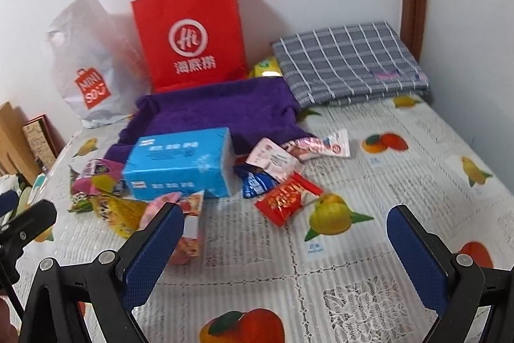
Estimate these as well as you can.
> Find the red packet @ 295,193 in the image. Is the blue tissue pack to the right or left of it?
Left.
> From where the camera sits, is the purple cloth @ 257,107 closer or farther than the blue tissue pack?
Farther.
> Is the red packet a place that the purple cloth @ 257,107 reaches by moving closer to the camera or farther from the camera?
Closer.
